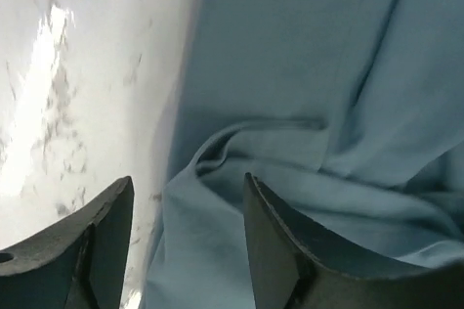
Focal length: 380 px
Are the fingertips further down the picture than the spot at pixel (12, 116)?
yes
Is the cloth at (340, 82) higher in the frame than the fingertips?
yes
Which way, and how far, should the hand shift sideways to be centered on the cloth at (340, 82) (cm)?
9.3 cm to the right
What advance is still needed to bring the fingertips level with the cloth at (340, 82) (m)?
around 0.094 m
